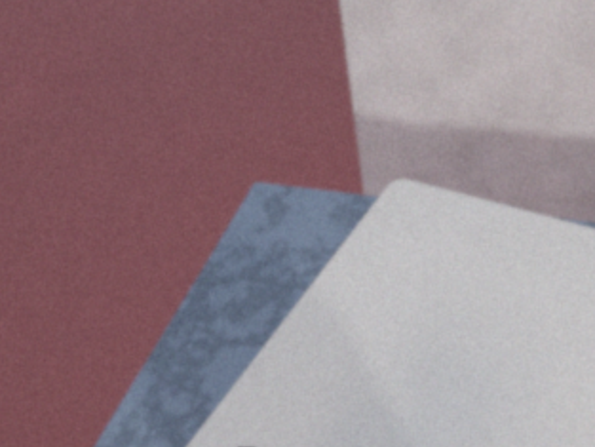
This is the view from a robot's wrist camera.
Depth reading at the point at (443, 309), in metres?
0.35 m

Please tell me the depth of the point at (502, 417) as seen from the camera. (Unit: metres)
0.31 m

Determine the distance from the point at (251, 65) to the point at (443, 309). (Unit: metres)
1.92 m

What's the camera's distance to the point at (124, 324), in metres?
1.47 m

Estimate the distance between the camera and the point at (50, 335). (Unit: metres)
1.49 m

